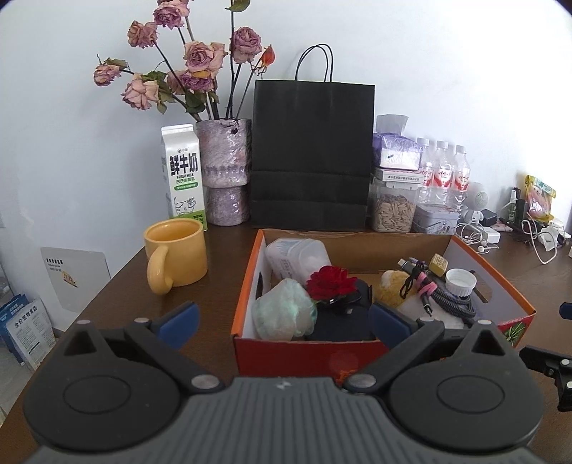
**Question:** With the photo rotated by one half turn, is the yellow mug to the right or left of the dark red rose at x=330, y=282?
1. left 2. right
**Answer:** 2

**Question:** If this image were shown on a transparent display and viewed from its front, is the dark red rose at x=330, y=282 to the right or left of the yellow mug?
1. right 2. left
**Answer:** 1

